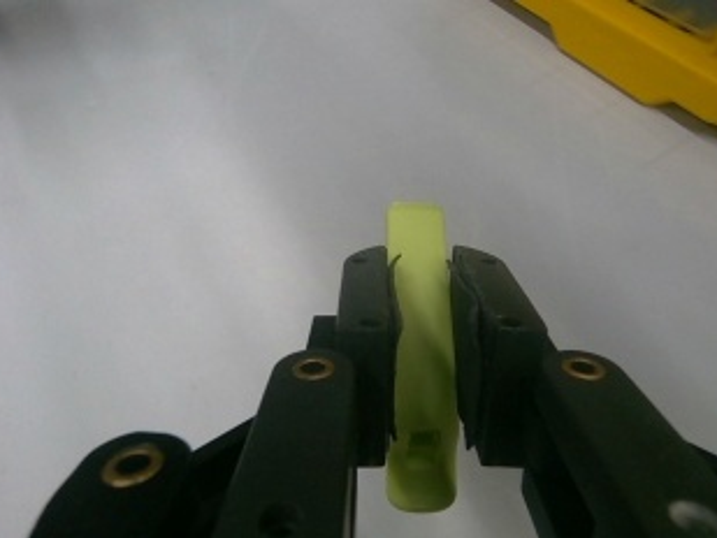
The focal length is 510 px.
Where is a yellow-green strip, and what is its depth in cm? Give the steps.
Location: (421, 349)
Edge pixels: (422, 205), (422, 511)
Size in pixels = 511 - 205 = 306 px
Actual size ≈ 5.5 cm
Distance from the camera = focal length * actual size / size in pixels = 510 * 5.5 / 306 = 9.2 cm
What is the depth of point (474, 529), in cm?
12.7
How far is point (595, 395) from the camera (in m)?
0.064
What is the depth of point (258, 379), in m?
0.150
